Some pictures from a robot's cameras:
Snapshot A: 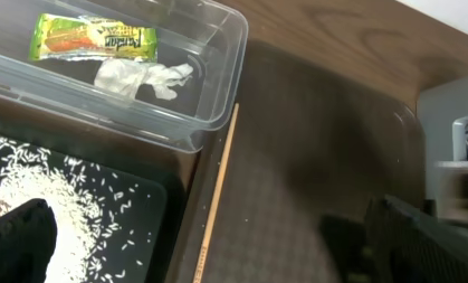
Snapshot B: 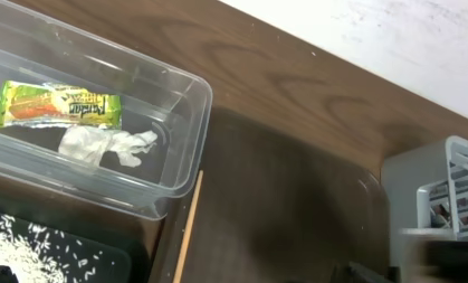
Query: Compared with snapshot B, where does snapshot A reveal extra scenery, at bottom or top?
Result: Bottom.
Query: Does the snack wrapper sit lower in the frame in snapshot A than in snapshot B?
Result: No.
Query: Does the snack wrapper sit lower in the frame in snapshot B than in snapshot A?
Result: Yes.
